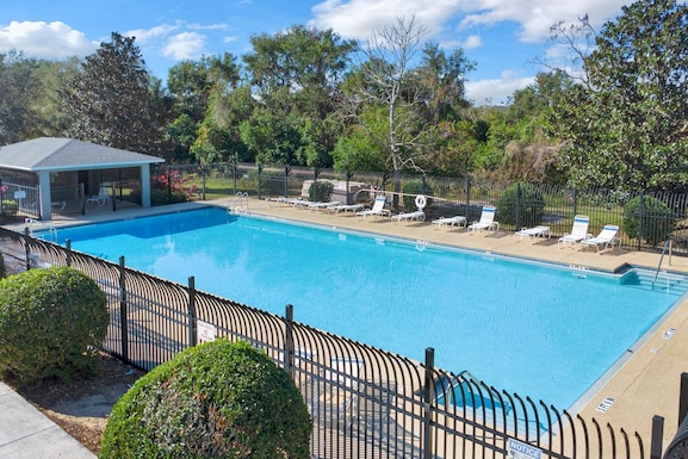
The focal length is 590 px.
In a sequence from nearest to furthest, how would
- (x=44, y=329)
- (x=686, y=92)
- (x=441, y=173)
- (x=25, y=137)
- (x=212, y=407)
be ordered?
(x=212, y=407) < (x=44, y=329) < (x=686, y=92) < (x=441, y=173) < (x=25, y=137)

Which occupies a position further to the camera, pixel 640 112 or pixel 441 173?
pixel 441 173

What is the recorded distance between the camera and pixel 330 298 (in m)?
12.9

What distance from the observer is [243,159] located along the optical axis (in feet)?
114

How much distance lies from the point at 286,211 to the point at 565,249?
35.8 feet

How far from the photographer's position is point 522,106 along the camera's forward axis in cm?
3587

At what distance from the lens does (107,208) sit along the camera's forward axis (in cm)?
2353

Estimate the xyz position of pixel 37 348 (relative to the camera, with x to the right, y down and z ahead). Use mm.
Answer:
(-3372, 1312, 6377)

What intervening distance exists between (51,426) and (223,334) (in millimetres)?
1940

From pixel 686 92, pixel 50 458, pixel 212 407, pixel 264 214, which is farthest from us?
pixel 264 214

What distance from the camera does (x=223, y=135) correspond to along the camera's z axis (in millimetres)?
34938

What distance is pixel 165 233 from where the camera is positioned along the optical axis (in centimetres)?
2063

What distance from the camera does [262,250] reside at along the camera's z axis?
17.9m

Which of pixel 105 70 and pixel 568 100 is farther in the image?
pixel 105 70

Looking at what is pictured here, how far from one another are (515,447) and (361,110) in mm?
28679

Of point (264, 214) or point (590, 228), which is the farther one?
point (264, 214)

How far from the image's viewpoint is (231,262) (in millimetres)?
16447

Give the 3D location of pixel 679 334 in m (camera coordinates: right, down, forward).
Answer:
(5.34, 1.67, 9.45)

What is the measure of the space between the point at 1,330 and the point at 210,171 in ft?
84.0

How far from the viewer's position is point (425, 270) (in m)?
15.4

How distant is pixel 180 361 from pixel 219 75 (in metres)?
42.0

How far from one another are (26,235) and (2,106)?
35671 mm

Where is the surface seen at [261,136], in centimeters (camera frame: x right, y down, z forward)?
(-457, -516, 3255)
